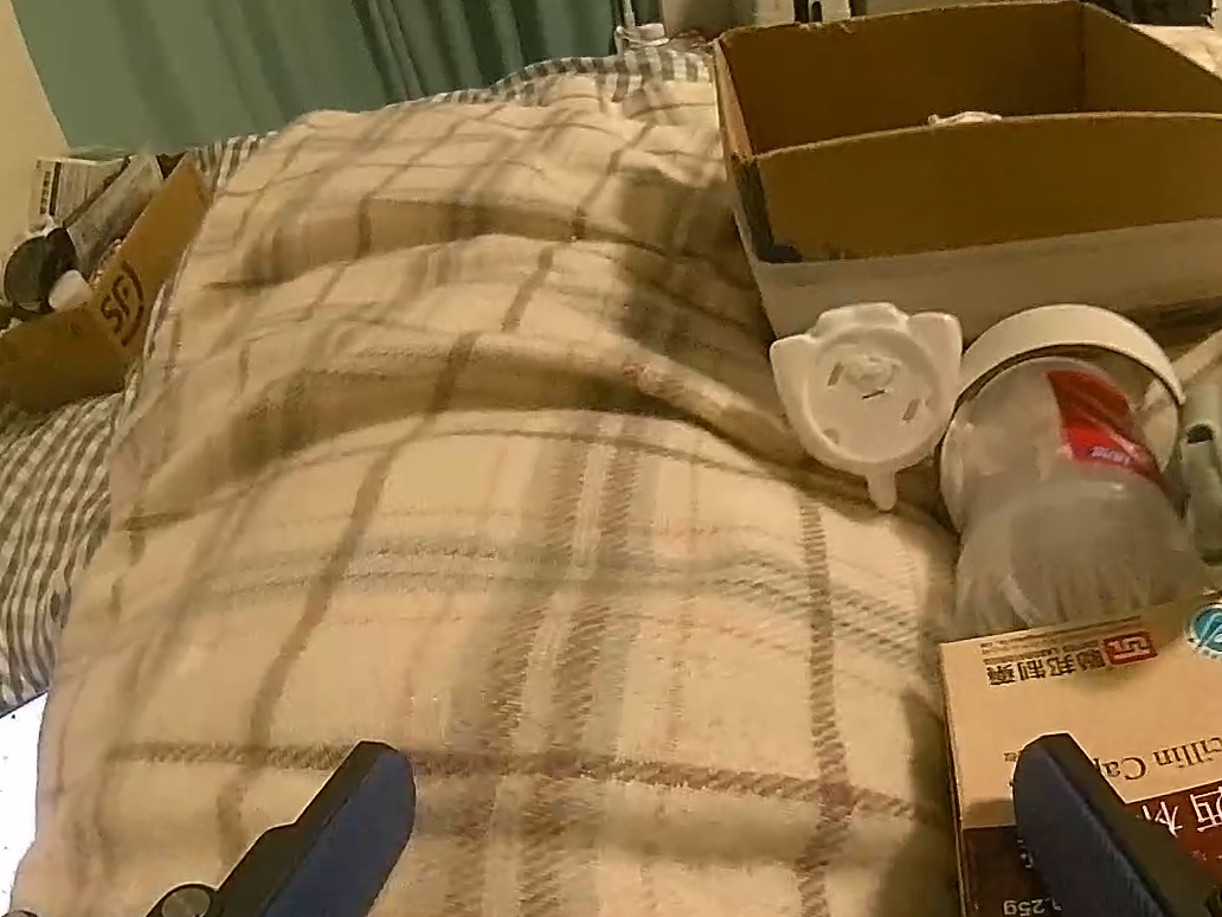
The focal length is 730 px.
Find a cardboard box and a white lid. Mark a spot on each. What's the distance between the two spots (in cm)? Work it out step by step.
Cardboard box: pixel (1121, 179), depth ≈ 20.0 cm
White lid: pixel (870, 383), depth ≈ 18.2 cm
Gap in the image plane ≈ 13.2 cm
Depth gap = 20.0 − 18.2 = 1.8 cm
Distance = √(gap in the image plane² + depth gap²) = √(13.2² + 1.8²) = 13.3 cm
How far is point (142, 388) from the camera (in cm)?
28.1
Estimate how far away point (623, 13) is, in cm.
185.4
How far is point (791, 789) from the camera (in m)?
0.117
